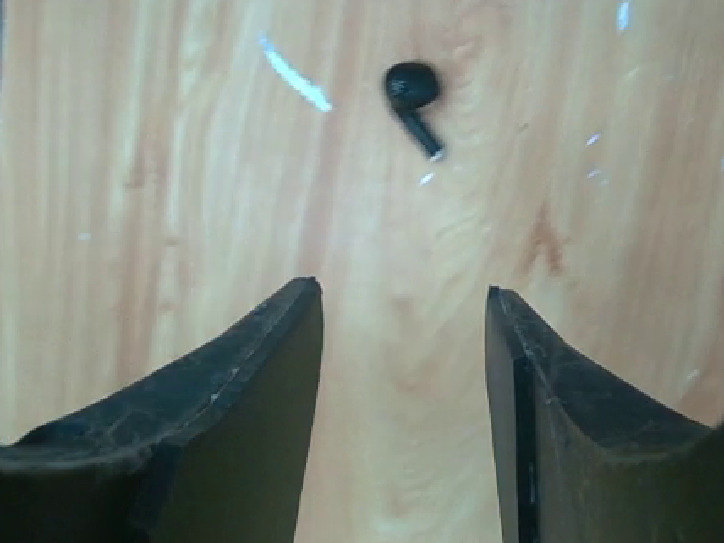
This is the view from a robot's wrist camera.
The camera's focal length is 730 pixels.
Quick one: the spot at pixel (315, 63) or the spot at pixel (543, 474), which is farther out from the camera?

Looks like the spot at pixel (315, 63).

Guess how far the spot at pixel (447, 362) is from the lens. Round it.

Somewhere near 25 centimetres.

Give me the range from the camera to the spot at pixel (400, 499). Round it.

Maybe 27 centimetres.

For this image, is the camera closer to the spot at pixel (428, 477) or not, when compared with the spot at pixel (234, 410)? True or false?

False.

